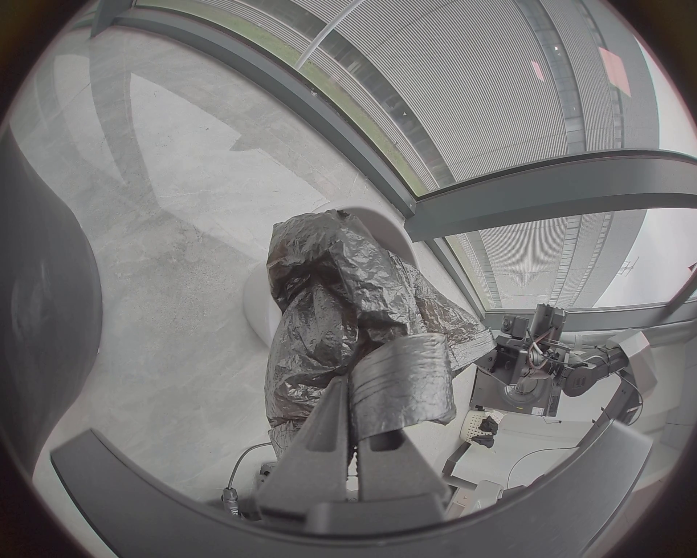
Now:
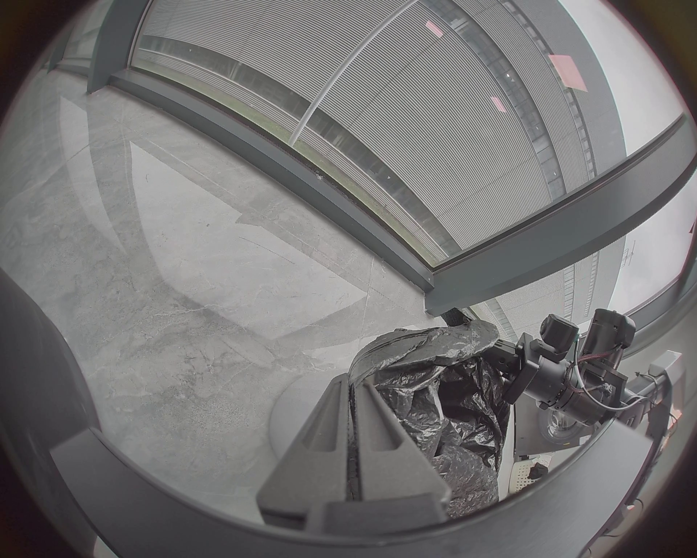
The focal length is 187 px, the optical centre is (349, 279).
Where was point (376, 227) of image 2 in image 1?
[363, 146]
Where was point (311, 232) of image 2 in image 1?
[299, 141]
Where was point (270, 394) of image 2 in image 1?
[246, 266]
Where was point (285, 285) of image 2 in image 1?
[269, 181]
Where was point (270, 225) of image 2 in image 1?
[262, 132]
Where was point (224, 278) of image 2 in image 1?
[218, 170]
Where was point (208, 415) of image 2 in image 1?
[192, 277]
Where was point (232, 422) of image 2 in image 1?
[211, 285]
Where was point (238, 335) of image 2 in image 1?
[225, 215]
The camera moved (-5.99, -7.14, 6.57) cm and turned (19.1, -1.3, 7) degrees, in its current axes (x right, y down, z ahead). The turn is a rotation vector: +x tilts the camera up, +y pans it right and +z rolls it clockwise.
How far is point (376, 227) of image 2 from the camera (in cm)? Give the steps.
Same point in image 1: (363, 146)
Lens distortion: too large to triangulate
Estimated depth ≈ 51.7 cm
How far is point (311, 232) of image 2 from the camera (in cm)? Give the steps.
Same point in image 1: (299, 141)
Lens distortion: too large to triangulate
Estimated depth ≈ 41.8 cm
